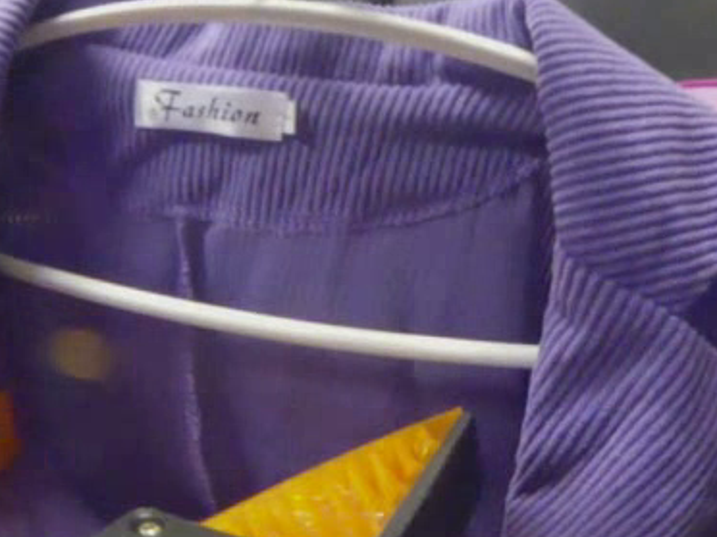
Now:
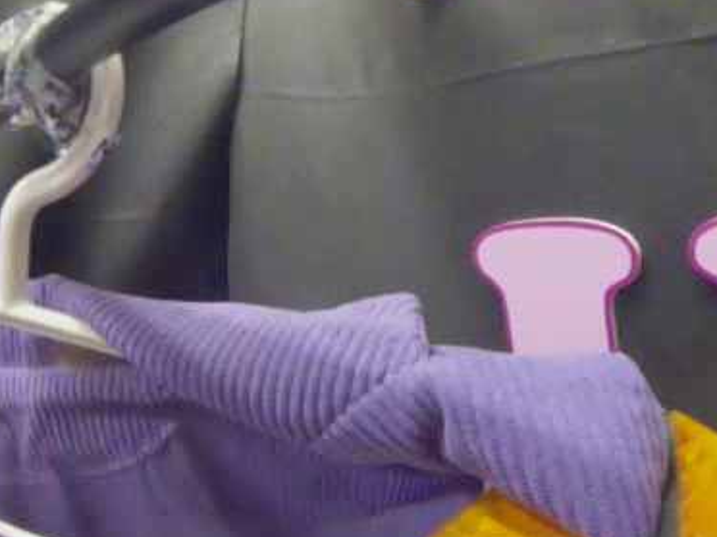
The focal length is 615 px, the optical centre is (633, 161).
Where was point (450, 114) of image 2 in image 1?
out of view
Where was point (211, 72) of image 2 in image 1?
out of view
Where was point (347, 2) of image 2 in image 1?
out of view
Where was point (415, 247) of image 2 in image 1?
hidden
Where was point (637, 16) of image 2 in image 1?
out of view
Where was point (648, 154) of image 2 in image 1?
out of view
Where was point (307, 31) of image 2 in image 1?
out of view
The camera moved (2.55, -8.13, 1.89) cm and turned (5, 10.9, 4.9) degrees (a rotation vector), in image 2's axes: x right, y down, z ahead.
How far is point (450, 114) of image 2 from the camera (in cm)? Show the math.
Same point in image 1: out of view, so can't triangulate
Depth by eye ≈ 53.8 cm
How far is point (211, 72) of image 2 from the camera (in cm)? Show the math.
Same point in image 1: out of view, so can't triangulate
Depth by eye ≈ 57.9 cm
